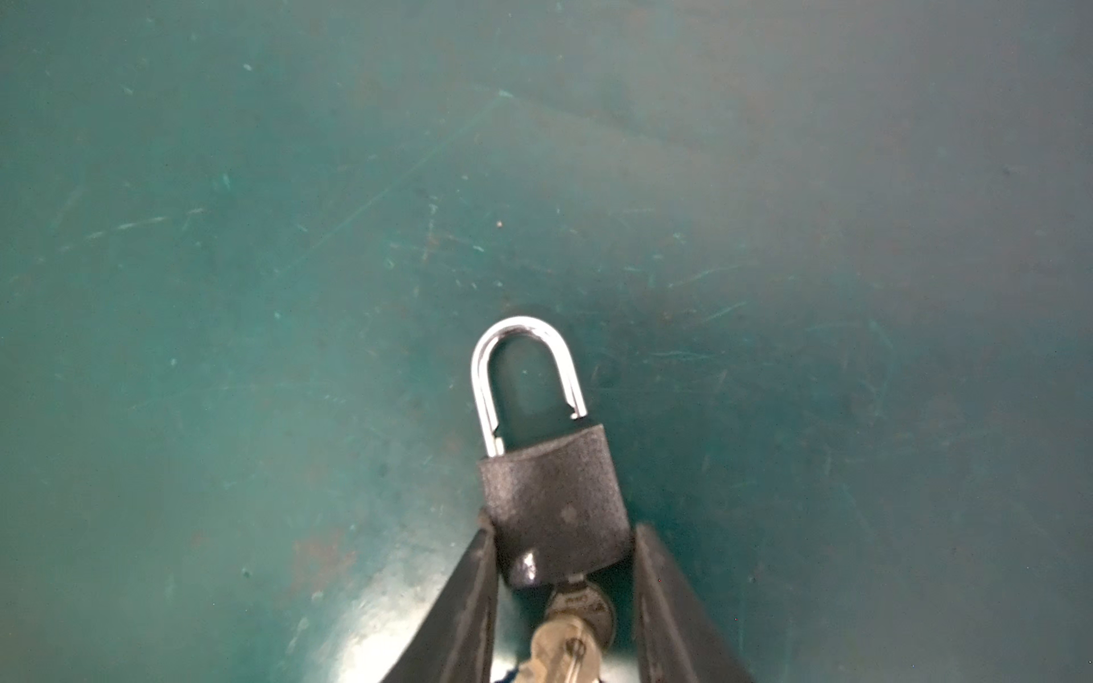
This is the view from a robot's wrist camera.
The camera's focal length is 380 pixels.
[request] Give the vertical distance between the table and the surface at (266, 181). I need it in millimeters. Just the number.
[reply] 0
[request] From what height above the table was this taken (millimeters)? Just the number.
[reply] 103
